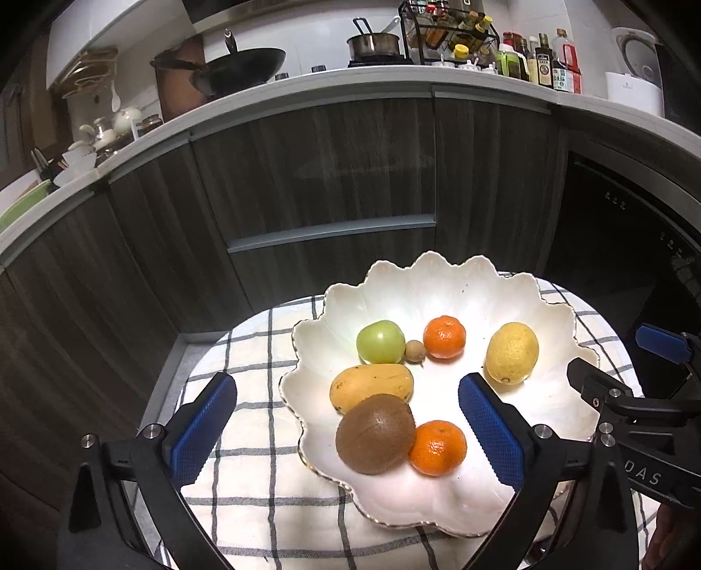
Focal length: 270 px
3D distance between the bowl located at (438, 280) and the kiwi located at (376, 433):
204 mm
pixel (426, 401) distance from lens:
237 mm
viewer distance to the lemon located at (512, 353):
205 mm
the mango located at (372, 386) / the small brown fruit located at (414, 350) distance:
68 mm
